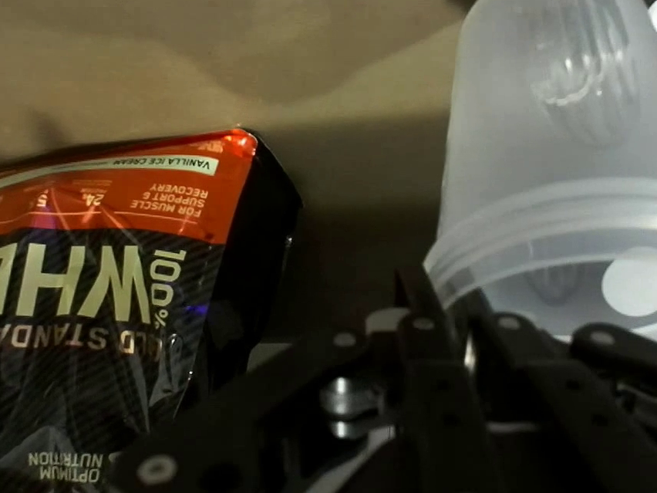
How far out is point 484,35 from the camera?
21.2 centimetres

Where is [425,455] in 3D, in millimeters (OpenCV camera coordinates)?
(14, 30, 80)

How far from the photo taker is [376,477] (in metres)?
0.087

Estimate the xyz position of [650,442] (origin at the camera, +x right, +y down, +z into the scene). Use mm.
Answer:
(48, 29, 83)

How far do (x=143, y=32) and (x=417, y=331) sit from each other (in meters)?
0.313

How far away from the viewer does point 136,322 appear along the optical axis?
0.391 meters

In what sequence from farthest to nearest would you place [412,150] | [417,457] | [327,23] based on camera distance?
[412,150] → [327,23] → [417,457]

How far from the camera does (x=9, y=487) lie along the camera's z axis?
36.3cm

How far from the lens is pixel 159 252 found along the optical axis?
38.6 cm

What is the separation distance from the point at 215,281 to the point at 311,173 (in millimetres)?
142

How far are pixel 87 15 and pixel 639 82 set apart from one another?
0.320 meters

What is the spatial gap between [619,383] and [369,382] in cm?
5.1

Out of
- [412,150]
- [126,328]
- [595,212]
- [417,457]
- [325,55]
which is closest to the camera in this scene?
[417,457]

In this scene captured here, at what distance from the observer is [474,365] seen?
0.461 ft

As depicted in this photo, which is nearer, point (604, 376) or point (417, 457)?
point (417, 457)

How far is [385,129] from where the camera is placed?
1.380 ft

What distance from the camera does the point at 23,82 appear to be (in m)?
0.414

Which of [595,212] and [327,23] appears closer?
[595,212]

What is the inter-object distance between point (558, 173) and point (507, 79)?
5.1 cm

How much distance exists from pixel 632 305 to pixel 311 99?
27.0 centimetres

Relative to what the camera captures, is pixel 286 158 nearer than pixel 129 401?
No

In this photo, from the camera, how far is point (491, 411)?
0.423ft

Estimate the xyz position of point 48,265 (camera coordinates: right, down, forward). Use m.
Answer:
(-0.202, 0.014, 0.411)
